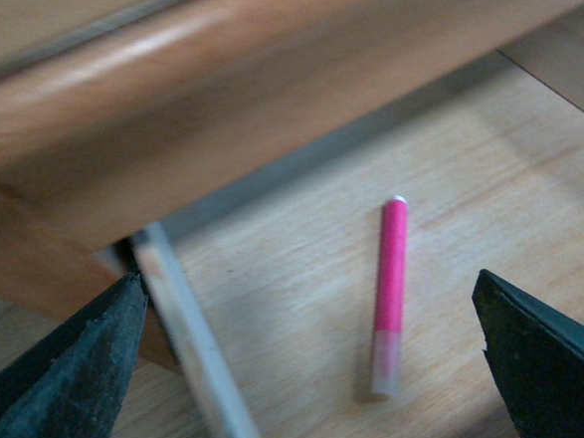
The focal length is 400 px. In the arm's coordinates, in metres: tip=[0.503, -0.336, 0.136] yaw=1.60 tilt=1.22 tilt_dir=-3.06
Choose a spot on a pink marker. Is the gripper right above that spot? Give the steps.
Pink marker: pixel (388, 321)
Where the gripper would land: (313, 427)
Offset right in the picture ≈ 0.050 m
Offset up in the picture ≈ 0.055 m
Picture right, in the arm's axes = (cos(yaw), sin(yaw)) = (cos(1.60), sin(1.60)) = (-0.029, 1.000)
Picture up, in the arm's axes = (-sin(yaw), cos(yaw)) = (-1.000, -0.029)
Move = offset right · picture right + offset up · picture up = 0.050 · (-0.029, 1.000) + 0.055 · (-1.000, -0.029) = (-0.056, 0.048) m
New position = tip + move = (0.503, -0.336) + (-0.056, 0.048) = (0.447, -0.288) m
Distance to move = √((-0.056)² + 0.048²) = 0.074 m
Lined up (within 0.02 m)? 0.074 ≥ 0.02, so no
